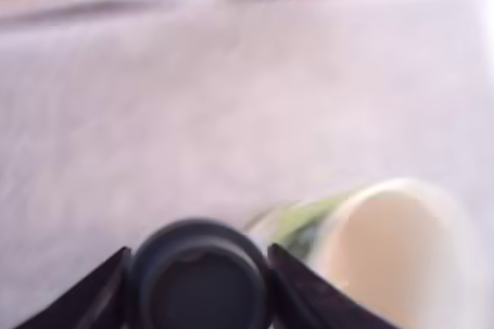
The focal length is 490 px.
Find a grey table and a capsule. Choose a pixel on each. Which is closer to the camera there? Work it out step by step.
Grey table: pixel (99, 126), depth ≈ 20.8 cm
Capsule: pixel (200, 296), depth ≈ 11.0 cm
Compare the depths: 11.0 < 20.8
Closer to the camera: capsule
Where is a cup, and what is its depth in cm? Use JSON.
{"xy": [382, 256], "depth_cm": 24.4}
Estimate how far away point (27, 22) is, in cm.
19.9
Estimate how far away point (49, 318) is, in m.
0.092
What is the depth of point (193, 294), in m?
0.110
